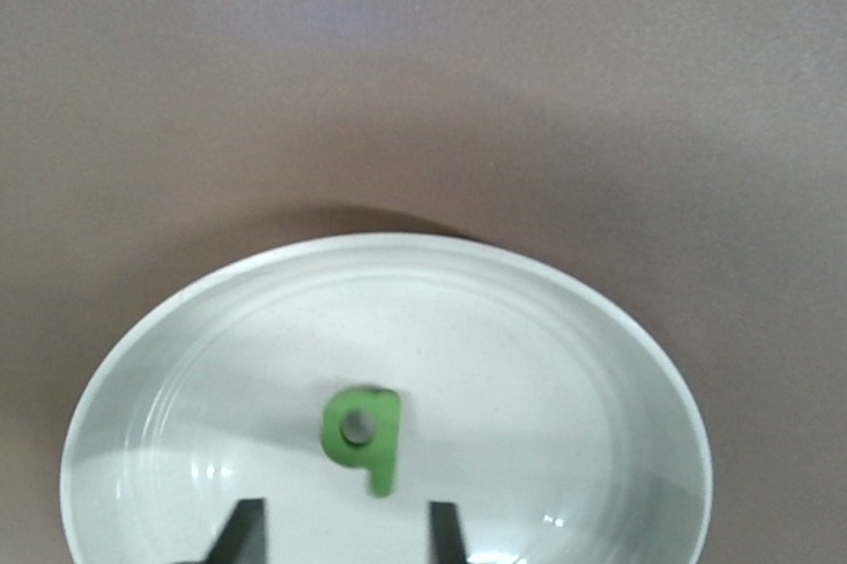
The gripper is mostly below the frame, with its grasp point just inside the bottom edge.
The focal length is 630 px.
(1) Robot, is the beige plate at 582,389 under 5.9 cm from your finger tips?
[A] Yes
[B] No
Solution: B
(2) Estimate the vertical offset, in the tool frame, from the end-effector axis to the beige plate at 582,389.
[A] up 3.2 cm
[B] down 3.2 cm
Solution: A
